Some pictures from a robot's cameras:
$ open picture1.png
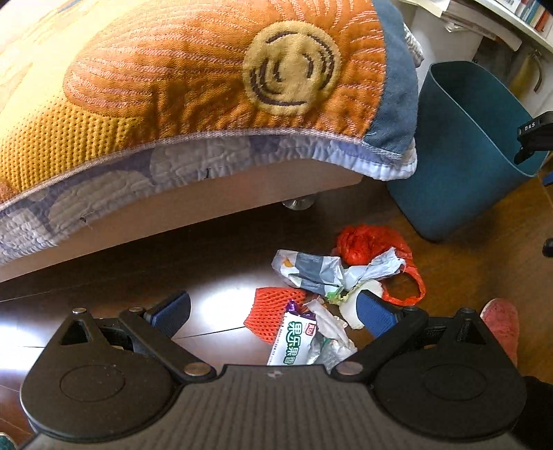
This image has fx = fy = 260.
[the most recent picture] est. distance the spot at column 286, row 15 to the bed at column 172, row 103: 95 millimeters
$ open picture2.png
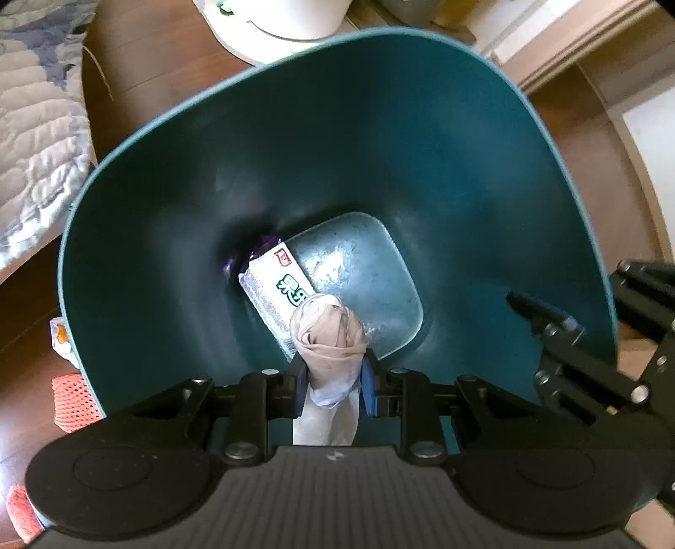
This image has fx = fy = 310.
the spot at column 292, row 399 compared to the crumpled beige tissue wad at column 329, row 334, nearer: the spot at column 292, row 399
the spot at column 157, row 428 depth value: 61 millimeters
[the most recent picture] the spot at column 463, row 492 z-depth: 47 millimeters
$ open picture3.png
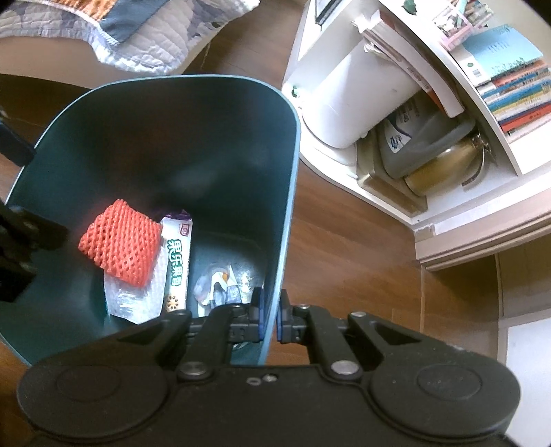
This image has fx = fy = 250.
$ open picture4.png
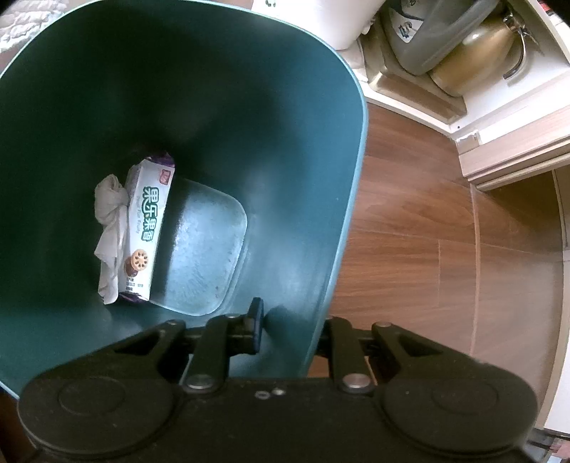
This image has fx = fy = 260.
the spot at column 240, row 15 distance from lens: 96 millimeters
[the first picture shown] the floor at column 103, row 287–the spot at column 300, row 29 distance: 542 millimeters
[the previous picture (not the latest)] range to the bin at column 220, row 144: 193 millimeters
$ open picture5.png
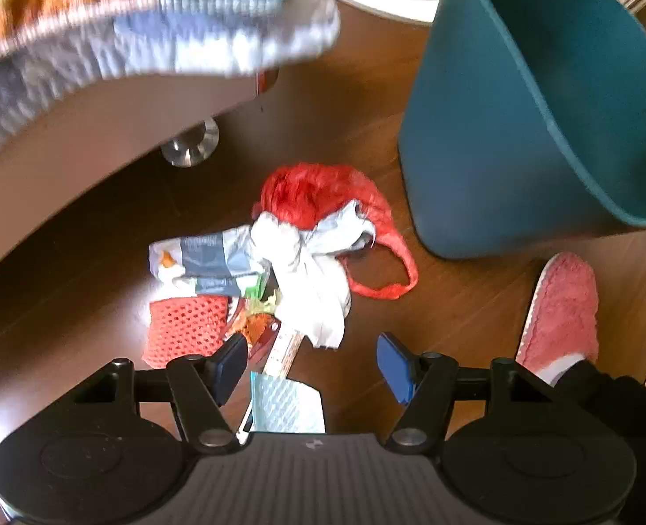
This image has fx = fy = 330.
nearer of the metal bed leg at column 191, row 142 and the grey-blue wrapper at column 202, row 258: the grey-blue wrapper
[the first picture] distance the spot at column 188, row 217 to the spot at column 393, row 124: 239 millimeters
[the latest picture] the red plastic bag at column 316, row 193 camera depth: 320 millimeters
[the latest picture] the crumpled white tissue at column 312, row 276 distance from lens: 321 millimeters
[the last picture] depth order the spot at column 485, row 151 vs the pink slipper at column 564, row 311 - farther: the pink slipper at column 564, row 311
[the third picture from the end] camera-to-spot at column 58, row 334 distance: 157 millimeters
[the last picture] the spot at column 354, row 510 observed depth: 42 millimeters
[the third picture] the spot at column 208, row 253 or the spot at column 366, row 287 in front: the spot at column 208, row 253
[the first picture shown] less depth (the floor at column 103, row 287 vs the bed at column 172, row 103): the bed
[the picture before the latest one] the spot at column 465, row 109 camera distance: 432 millimeters
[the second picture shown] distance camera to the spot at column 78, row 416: 274 millimeters
